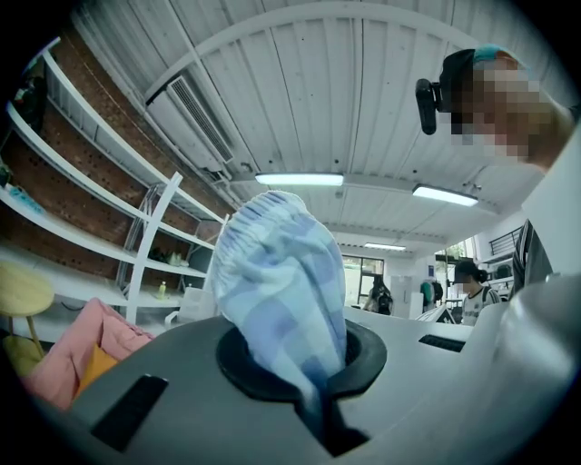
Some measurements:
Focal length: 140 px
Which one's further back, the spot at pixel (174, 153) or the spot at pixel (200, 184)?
The spot at pixel (200, 184)
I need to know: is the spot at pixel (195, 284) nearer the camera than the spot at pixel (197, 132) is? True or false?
False
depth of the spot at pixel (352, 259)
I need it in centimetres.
533 centimeters
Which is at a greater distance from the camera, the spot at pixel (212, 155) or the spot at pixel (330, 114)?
The spot at pixel (212, 155)
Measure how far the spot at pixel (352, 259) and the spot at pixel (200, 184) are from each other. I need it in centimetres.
558 centimeters
